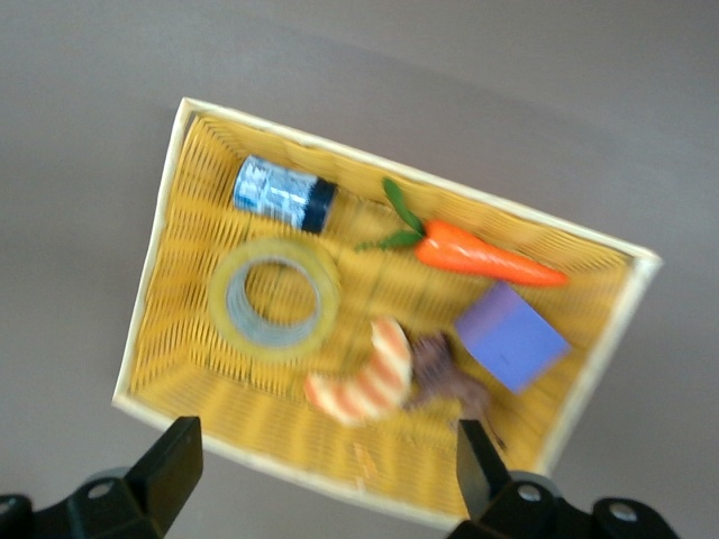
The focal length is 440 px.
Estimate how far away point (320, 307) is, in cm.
38.5
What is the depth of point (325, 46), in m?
0.377
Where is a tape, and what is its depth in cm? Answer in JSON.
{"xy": [267, 341], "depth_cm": 39.2}
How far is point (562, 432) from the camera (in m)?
0.375
